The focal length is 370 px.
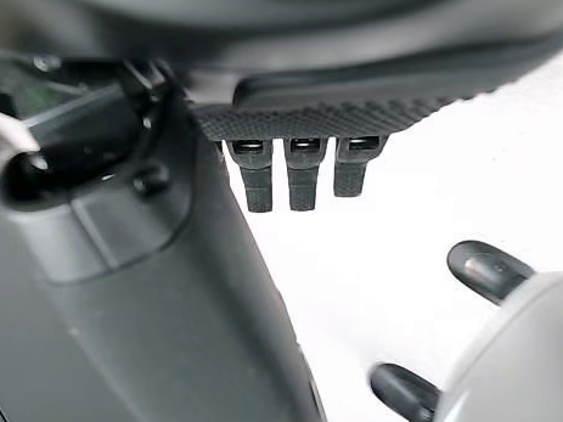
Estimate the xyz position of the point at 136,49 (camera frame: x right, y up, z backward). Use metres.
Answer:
(-0.021, 0.023, -0.053)

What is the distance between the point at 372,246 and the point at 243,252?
0.56 metres

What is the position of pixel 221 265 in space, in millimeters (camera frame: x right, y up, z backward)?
(-11, -10, -65)

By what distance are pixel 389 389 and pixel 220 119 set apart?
0.59 m

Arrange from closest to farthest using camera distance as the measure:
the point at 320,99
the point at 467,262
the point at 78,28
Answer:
the point at 78,28 → the point at 320,99 → the point at 467,262

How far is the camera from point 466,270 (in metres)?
0.53

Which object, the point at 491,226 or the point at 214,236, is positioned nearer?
the point at 214,236

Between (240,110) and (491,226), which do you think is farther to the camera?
(491,226)

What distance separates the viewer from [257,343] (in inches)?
2.83

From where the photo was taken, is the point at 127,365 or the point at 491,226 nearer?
the point at 127,365

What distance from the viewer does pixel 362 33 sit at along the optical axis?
2.17 inches

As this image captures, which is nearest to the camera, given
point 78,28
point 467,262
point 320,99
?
point 78,28

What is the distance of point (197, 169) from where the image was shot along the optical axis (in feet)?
0.20

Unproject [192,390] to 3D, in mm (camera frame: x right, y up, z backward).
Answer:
(-18, -36, -69)

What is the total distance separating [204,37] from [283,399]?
71 millimetres

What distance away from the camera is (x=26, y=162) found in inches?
2.42

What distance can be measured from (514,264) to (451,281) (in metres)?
0.08

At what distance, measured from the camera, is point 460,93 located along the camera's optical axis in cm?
7.1

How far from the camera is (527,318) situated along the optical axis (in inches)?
6.67

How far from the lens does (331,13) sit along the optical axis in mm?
52

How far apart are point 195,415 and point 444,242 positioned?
0.55 meters

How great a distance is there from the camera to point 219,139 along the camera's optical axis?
0.09 m
